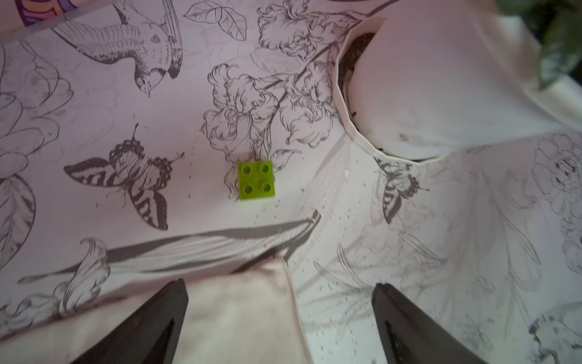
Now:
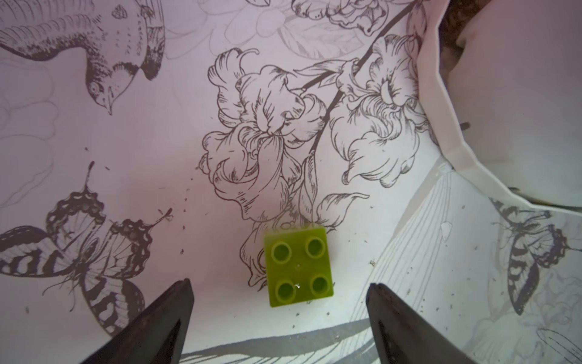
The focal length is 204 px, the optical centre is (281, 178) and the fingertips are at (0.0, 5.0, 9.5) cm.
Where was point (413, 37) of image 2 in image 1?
[331, 63]
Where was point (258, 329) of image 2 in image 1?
[233, 223]
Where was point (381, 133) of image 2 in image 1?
[310, 116]
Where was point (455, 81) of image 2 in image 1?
[350, 88]
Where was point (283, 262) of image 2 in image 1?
[247, 175]
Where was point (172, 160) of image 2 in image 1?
[185, 125]
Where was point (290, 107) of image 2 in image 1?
[256, 99]
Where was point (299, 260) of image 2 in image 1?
[256, 175]
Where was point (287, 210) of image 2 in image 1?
[253, 157]
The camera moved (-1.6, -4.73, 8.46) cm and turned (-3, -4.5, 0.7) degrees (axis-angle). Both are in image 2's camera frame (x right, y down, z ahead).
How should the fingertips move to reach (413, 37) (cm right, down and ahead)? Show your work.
Same point in image 1: (331, 63)
Lens distortion: small
With the camera's turn undone = (331, 63) rotated by (3, 4.5, -0.7) degrees = (349, 45)
Parallax in x = 349 - 413 = -64 px
Pixels from centre = 349 - 281 = 68 px
Depth = (focal length * move right - pixels from centre * move ahead) / parallax = (204 * (-1.6) - 68 * 8.46) / (-64) = (-326.4 - 575.28) / (-64) = -901.68 / (-64) = 14.1 cm
Right of the camera: about 9.2 cm
Down from the camera: about -9.2 cm
From the fingertips = (right, down, depth) - fingertips = (9.2, -9.2, 14.1) - (0.0, 5.0, 9.5) = (9.2, -14.2, 4.6) cm
Between the fingers? no
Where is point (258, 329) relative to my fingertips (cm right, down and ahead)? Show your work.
Same point in image 1: (233, 223)
Lens distortion: small
With the camera's turn undone = (233, 223) rotated by (3, 4.5, -0.7) degrees = (251, 212)
Parallax in y = 212 - 329 = -117 px
Pixels from centre = 212 - 178 = 34 px
Depth = (focal length * move down - pixels from centre * move ahead) / parallax = (204 * (-4.73) - 34 * 8.46) / (-117) = (-964.92 - 287.64) / (-117) = -1252.56 / (-117) = 10.7 cm
Right of the camera: about -1.2 cm
Down from the camera: about 7.4 cm
From the fingertips = (right, down, depth) - fingertips = (-1.2, 7.4, 10.7) - (0.0, 5.0, 9.5) = (-1.2, 2.4, 1.2) cm
Between the fingers? no
